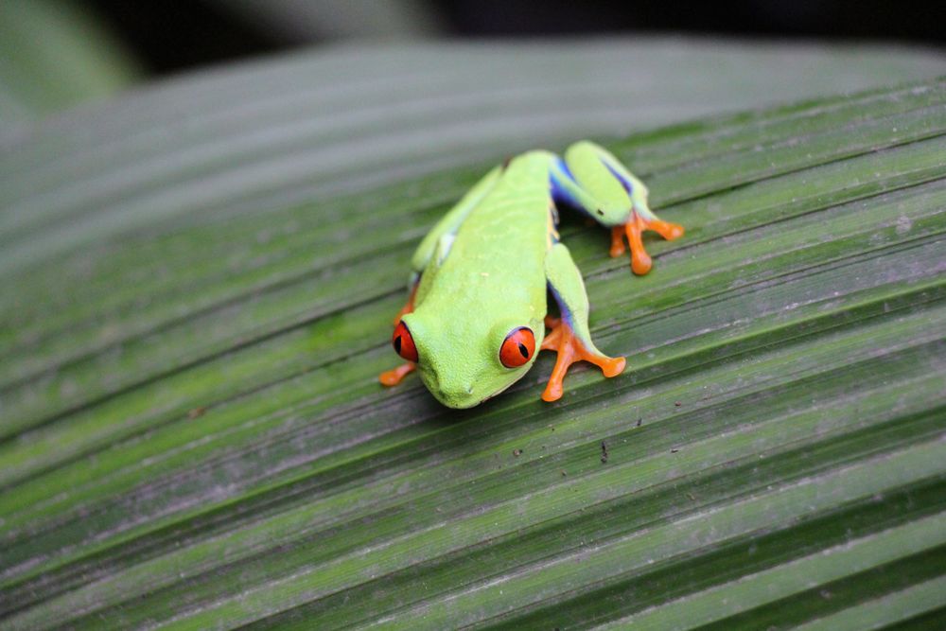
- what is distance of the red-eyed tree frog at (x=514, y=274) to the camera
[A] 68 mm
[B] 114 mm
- [B] 114 mm
